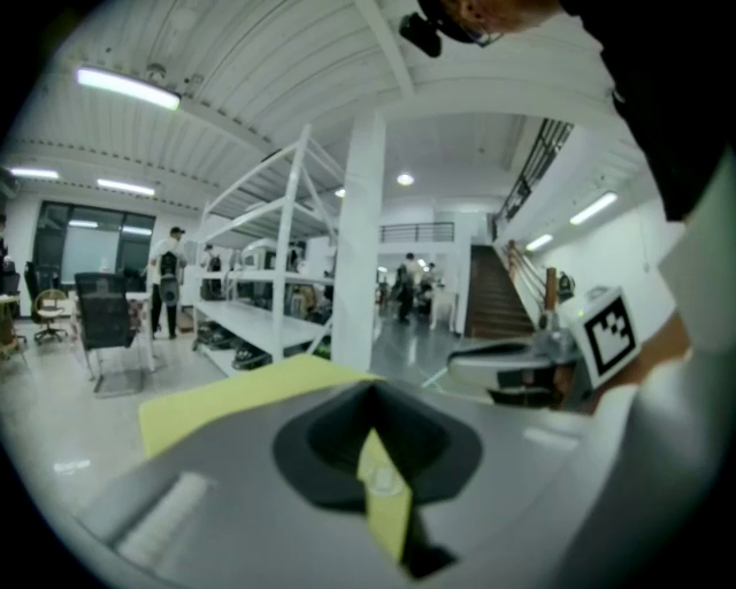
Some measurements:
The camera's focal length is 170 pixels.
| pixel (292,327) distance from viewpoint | 1.33 m |
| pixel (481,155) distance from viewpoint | 4.27 m |
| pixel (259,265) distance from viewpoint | 1.05 m |
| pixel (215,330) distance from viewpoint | 1.60 m |
